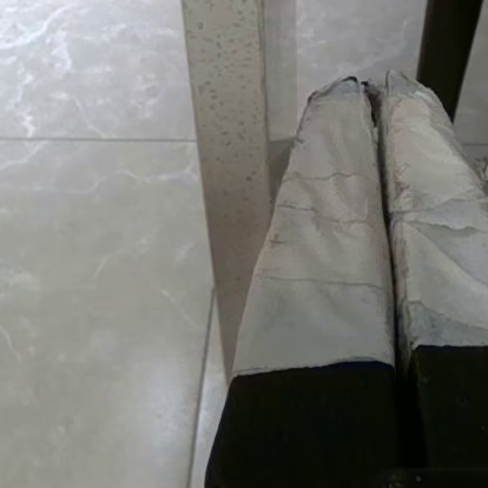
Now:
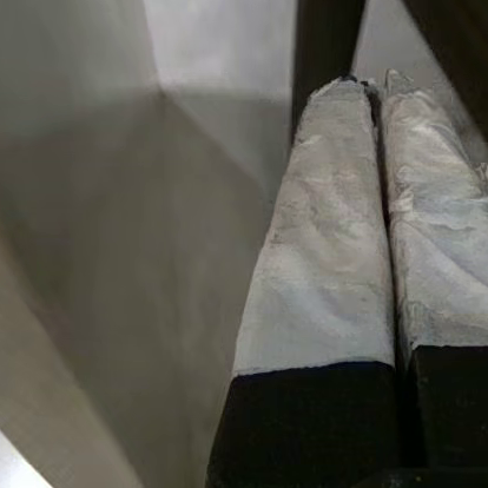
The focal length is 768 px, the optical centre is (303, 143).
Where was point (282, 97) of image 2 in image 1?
hidden
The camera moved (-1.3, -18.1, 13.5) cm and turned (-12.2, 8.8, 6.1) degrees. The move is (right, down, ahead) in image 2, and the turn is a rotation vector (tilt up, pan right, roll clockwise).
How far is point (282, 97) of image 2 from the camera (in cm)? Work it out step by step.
Same point in image 1: hidden, so can't triangulate
Depth ≈ 106.8 cm
